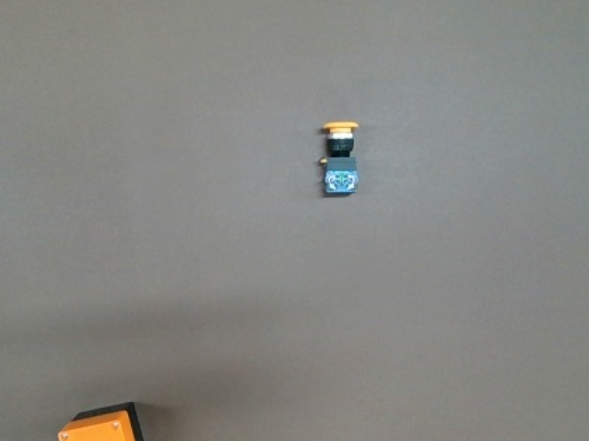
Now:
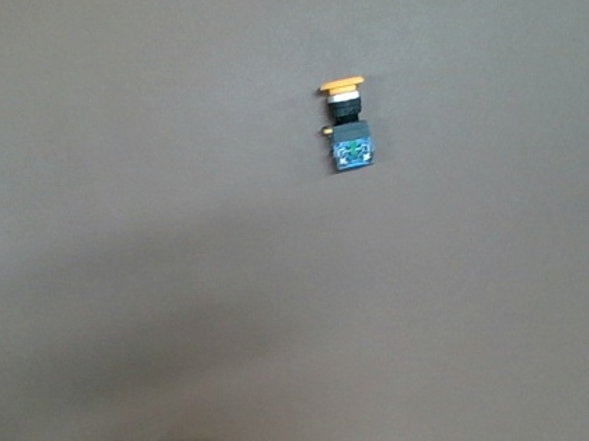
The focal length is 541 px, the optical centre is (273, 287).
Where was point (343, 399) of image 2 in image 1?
[300, 392]
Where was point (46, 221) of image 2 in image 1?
[82, 194]
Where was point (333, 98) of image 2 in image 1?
[332, 135]
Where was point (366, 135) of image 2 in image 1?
[353, 169]
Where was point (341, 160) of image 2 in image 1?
[330, 185]
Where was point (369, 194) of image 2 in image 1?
[350, 218]
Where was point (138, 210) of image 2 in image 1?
[159, 198]
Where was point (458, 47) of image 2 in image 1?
[437, 115]
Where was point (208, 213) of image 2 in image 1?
[215, 211]
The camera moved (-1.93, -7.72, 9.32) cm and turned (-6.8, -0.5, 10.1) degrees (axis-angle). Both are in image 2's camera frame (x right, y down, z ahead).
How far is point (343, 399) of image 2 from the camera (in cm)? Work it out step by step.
Match in image 1: (300, 392)
Lens distortion: small
Corrected for the turn = (300, 392) rotated by (6.8, 0.5, -10.1) degrees = (316, 320)
Disparity in y = 320 - 399 = -79 px
Pixels from centre = 320 - 287 = 33 px
Depth = (focal length * move down - pixels from centre * move ahead) / disparity = (541 * (-7.72) - 33 * 9.32) / (-79) = (-4176.52 - 307.56) / (-79) = -4484.08 / (-79) = 56.8 cm
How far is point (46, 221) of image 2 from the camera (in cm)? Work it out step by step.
Match in image 1: (82, 194)
Lens distortion: small
Corrected for the turn = (82, 194) rotated by (6.8, 0.5, -10.1) degrees = (63, 163)
Disparity in y = 163 - 221 = -58 px
Pixels from centre = 163 - 287 = -124 px
Depth = (focal length * move down - pixels from centre * move ahead) / disparity = (541 * (-7.72) - (-124) * 9.32) / (-58) = (-4176.52 - (-1155.68)) / (-58) = -3020.84 / (-58) = 52.1 cm
